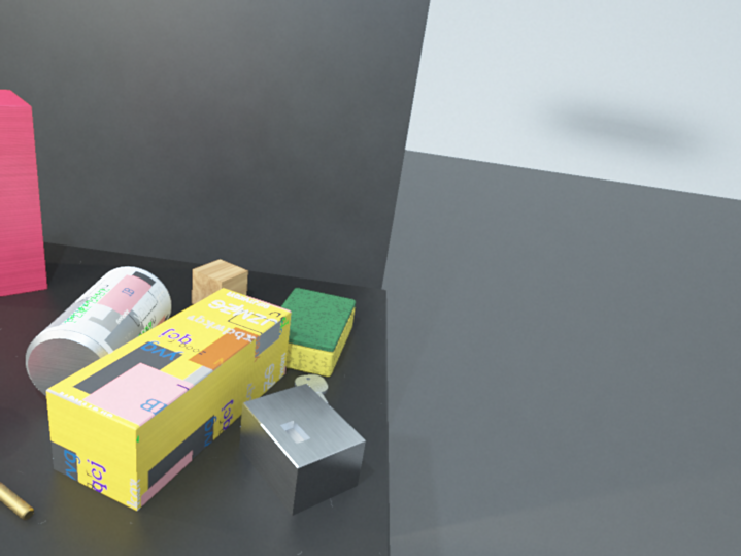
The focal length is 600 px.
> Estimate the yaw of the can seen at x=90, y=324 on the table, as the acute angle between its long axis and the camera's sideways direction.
roughly 88 deg
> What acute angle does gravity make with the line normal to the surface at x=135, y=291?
roughly 28 deg
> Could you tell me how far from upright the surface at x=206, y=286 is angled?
roughly 0 deg
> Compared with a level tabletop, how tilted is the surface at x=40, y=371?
roughly 90 deg
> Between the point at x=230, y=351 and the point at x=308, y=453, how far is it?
roughly 0.099 m
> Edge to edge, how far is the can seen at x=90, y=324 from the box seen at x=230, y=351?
roughly 0.008 m
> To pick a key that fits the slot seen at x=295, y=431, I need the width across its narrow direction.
roughly 0.011 m
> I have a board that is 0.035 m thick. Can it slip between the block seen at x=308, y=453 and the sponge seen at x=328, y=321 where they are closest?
yes
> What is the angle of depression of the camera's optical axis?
roughly 24 deg
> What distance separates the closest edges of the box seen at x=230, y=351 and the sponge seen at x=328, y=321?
roughly 0.004 m
